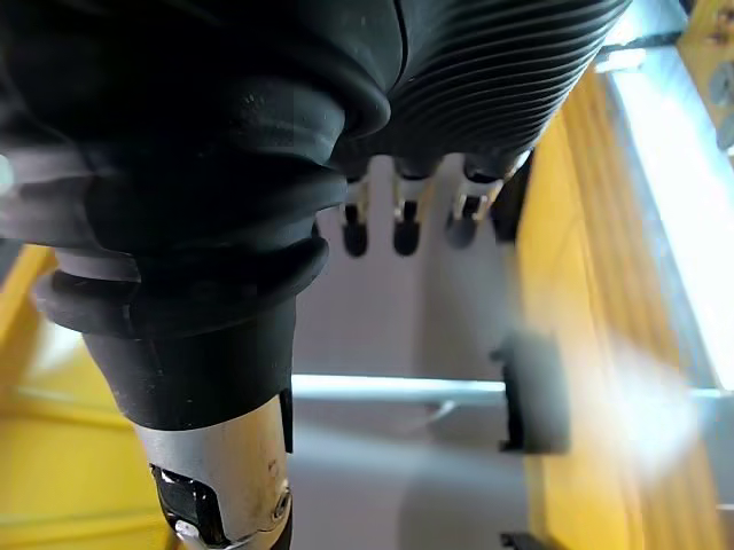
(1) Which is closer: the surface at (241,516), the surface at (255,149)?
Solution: the surface at (255,149)
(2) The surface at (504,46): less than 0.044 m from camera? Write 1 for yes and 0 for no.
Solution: 0
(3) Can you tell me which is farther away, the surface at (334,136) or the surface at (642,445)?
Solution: the surface at (642,445)
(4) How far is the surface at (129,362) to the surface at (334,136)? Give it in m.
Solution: 0.058 m
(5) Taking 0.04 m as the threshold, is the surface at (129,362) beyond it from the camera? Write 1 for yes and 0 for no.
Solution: 1
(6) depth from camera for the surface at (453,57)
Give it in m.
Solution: 0.064 m
